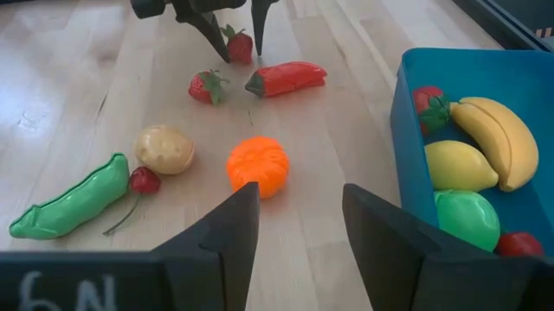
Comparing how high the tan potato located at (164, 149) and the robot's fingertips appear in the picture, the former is higher.
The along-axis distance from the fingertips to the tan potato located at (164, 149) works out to 12.5 cm.
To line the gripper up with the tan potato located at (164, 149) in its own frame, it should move 10.4 cm left and 2.3 cm down.
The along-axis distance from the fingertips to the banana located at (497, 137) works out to 12.2 cm.
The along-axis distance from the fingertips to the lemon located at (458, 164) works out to 9.1 cm.
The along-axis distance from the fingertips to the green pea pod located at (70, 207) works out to 9.0 cm.
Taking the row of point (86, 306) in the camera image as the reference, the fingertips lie above it.
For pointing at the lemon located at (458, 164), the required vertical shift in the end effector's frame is down.
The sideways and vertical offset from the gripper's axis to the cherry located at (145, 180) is 12.0 cm left and 4.8 cm down.
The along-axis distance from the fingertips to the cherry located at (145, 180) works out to 11.6 cm.
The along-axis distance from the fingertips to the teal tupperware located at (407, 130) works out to 10.9 cm.
